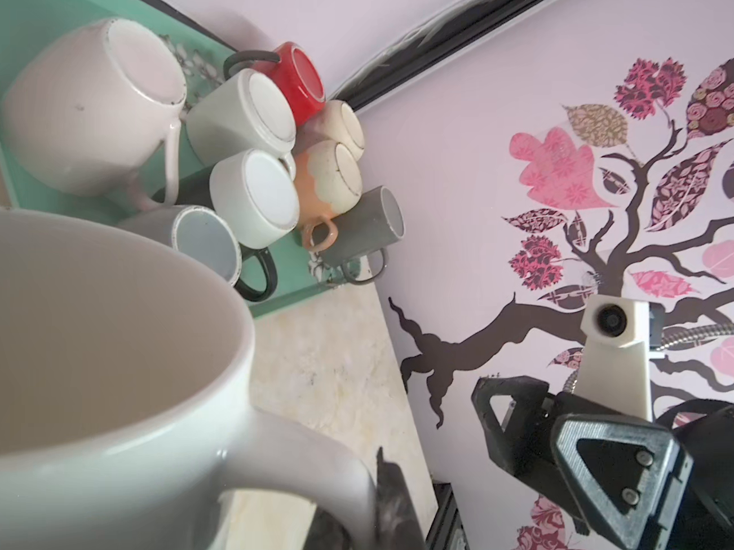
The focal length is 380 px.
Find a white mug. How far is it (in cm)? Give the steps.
Pixel: (91, 105)
Edges: (1, 102), (179, 118)
Size in the image = √((179 − 1)² + (118 − 102)²) = 179 px
Real size ≈ 10.9 cm
Depth = focal length × real size / size in the image = 380 × 10.9 / 179 = 23.1 cm
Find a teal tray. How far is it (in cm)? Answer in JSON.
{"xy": [20, 0], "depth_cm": 27.7}
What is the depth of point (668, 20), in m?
0.55
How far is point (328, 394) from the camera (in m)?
0.48
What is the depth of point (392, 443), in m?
0.58
